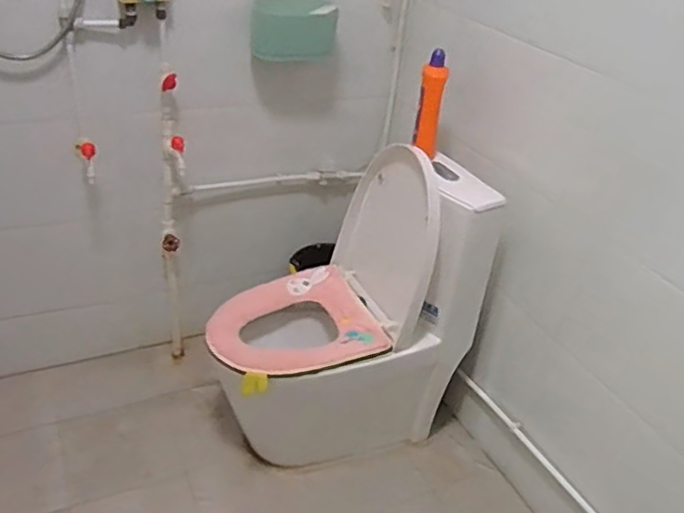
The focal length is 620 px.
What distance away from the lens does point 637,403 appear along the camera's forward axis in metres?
1.365

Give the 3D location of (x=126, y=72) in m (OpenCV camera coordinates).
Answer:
(-0.512, -0.436, 1.449)

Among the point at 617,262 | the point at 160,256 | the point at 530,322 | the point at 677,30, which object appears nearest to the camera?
the point at 677,30

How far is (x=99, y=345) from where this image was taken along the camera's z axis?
1.802 metres

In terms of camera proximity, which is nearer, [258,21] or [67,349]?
[258,21]

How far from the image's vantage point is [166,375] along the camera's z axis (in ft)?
6.101

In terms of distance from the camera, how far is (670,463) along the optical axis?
1.298 m

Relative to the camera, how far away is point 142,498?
4.828 ft

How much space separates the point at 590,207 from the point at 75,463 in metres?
1.376

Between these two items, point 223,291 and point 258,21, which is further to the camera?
point 223,291

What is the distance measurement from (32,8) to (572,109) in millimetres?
1189

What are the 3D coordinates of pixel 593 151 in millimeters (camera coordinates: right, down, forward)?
(555, -234, 1406)

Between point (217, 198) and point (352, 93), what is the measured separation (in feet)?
1.583

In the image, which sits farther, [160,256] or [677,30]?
[160,256]

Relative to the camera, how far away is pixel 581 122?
1.410m

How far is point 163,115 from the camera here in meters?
1.540

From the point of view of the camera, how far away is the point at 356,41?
166.5cm

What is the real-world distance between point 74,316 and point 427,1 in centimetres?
131.5

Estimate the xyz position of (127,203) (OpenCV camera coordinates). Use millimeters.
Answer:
(-587, -144, 1669)

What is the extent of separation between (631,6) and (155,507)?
1519 mm

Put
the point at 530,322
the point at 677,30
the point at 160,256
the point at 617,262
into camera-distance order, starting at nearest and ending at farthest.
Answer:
the point at 677,30
the point at 617,262
the point at 530,322
the point at 160,256

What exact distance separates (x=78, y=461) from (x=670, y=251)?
4.726 feet

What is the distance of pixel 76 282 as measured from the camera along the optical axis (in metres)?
1.725
